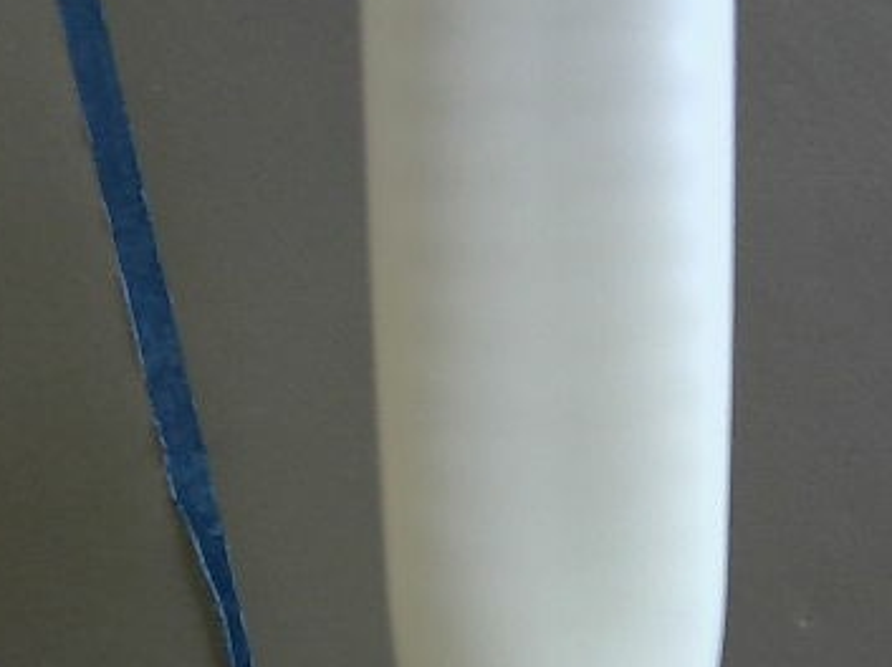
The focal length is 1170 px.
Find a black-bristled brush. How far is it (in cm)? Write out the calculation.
Pixel: (552, 385)
Endpoints: (382, 485), (729, 485)
Apparent size = 729 - 382 = 347 px
Actual size ≈ 3.5 cm
Depth = focal length * actual size / apparent size = 1170 * 3.5 / 347 = 11.8 cm
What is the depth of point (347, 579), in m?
0.259
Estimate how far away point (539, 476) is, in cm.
10.8
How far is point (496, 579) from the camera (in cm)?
11.0
